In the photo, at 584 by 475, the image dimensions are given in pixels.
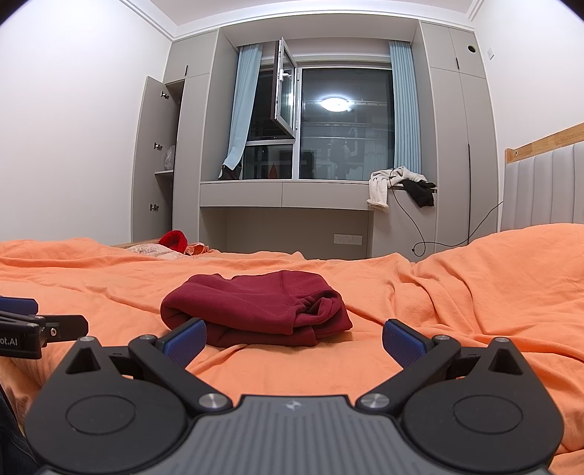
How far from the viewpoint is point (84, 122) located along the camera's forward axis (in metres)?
1.500

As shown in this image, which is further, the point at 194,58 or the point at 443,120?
the point at 194,58

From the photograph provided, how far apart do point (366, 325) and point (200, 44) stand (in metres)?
2.873

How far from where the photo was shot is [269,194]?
210.1cm

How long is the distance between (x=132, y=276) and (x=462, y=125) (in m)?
2.269

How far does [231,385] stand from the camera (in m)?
0.239

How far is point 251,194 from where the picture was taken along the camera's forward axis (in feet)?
6.994

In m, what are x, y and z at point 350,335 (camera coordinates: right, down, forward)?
(0.088, 0.147, 0.396)

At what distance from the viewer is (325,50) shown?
247.5 cm

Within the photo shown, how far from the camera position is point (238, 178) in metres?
2.512

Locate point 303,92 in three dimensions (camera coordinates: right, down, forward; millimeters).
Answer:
(116, -1594, 2762)

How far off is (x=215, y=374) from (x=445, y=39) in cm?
277.5

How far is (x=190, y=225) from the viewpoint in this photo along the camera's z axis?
2258 mm

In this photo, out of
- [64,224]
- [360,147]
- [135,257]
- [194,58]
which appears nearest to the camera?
[135,257]

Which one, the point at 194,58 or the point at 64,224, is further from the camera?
the point at 194,58

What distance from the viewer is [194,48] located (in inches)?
85.29

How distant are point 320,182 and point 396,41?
1850mm

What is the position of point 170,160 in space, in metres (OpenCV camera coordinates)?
(-1.163, -0.754, 2.429)

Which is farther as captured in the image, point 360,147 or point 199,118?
point 360,147

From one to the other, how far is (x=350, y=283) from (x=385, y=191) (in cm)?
137.8

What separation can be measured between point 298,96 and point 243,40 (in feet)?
2.900

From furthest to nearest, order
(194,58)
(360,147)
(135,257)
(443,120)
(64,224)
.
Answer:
(360,147) → (194,58) → (443,120) → (64,224) → (135,257)

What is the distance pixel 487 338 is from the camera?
0.300 m
